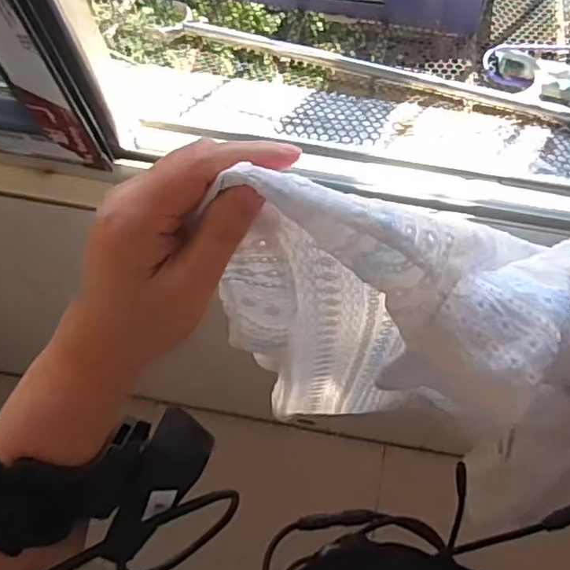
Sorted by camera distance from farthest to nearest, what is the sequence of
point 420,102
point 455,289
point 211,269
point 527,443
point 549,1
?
1. point 549,1
2. point 420,102
3. point 527,443
4. point 455,289
5. point 211,269

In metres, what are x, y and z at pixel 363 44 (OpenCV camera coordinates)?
(0.098, -0.303, 0.695)

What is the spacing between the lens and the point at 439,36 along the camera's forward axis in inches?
27.16

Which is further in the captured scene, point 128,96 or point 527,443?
point 128,96

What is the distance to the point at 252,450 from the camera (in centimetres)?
129.8

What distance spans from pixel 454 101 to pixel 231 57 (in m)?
0.273

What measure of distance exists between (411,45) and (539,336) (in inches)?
20.66

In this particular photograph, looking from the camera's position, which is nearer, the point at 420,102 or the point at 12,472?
the point at 12,472

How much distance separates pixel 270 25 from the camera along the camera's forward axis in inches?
28.30

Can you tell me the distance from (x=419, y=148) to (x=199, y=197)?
413 millimetres

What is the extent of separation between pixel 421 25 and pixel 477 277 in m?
0.527

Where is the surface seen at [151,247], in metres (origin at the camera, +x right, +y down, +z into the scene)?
(-0.052, -0.018, 0.248)

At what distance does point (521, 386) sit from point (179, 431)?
6.61 inches

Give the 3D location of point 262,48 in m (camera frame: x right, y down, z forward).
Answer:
(-0.029, -0.295, 0.702)

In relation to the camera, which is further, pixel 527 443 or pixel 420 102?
pixel 420 102

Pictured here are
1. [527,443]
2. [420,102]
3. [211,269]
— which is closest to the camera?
[211,269]

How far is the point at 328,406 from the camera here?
560 mm

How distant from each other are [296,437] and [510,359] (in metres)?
1.062

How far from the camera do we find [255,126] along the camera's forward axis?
2.075 feet

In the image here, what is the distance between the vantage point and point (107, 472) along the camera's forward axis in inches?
12.06

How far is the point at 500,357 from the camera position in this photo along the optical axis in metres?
0.281

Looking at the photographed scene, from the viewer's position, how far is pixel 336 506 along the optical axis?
1.283 m

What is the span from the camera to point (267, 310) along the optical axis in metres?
0.340
